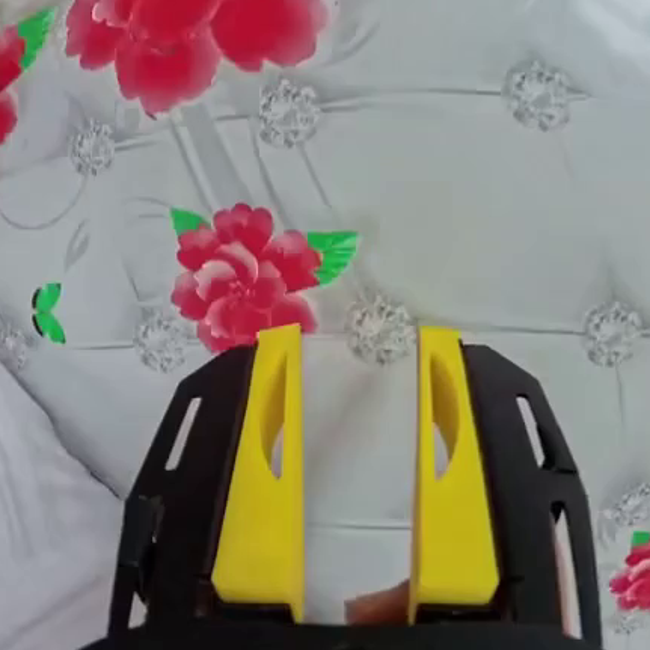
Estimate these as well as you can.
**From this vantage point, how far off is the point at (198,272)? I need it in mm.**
133 mm

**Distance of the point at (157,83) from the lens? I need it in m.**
0.123 m

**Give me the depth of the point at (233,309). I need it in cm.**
13.4 cm

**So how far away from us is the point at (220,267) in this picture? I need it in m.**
0.131 m

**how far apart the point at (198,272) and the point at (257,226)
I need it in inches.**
1.0 in

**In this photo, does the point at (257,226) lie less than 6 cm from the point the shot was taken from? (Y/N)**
N

